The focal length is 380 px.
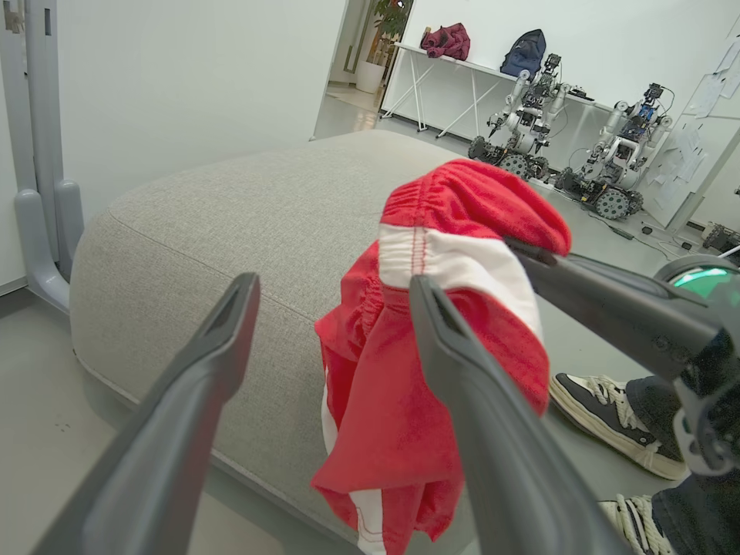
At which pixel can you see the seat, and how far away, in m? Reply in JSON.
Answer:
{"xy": [230, 208], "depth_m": 0.443}

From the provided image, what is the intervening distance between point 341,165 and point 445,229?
1.880 feet

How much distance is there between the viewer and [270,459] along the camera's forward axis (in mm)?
392

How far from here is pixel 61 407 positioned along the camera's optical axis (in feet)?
1.660

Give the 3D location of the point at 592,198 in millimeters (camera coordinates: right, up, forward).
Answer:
(1732, 617, 3134)

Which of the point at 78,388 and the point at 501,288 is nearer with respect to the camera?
the point at 501,288

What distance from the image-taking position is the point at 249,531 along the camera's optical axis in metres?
0.465

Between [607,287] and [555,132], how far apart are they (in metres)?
3.973

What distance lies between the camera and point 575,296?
0.149m

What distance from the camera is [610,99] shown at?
3.302 m

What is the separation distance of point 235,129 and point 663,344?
1056 mm

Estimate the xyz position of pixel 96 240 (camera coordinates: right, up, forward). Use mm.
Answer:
(-322, 45, 403)

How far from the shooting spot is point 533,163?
10.876 ft

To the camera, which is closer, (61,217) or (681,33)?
(61,217)

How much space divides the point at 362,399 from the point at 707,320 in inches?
4.79

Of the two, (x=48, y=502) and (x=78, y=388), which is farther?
(x=78, y=388)

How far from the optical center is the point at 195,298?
37.0 centimetres

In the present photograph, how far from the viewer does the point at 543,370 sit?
0.121 metres
